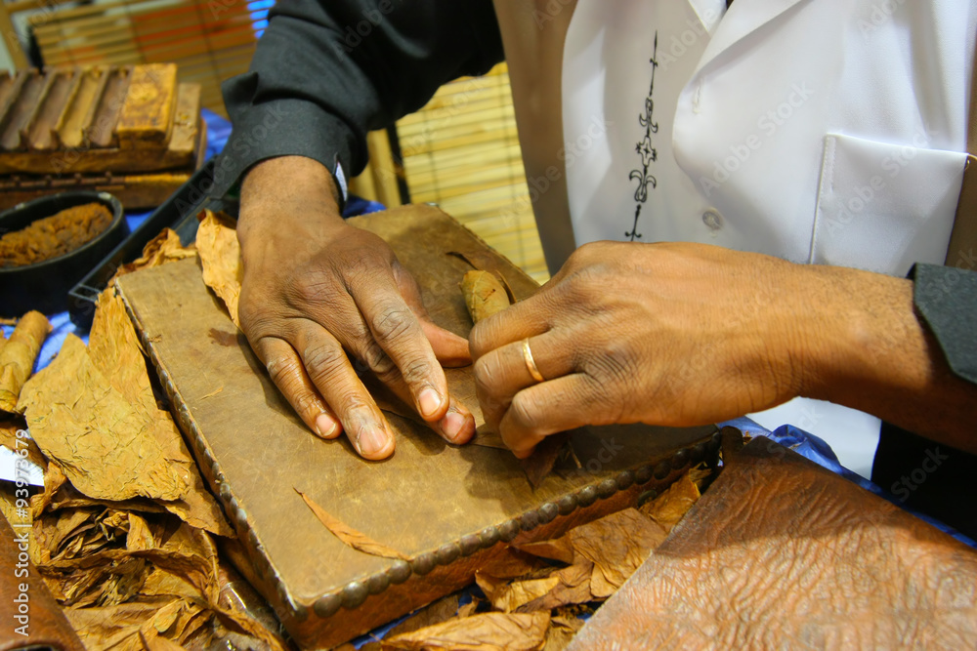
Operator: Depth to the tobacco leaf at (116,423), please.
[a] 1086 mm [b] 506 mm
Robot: b
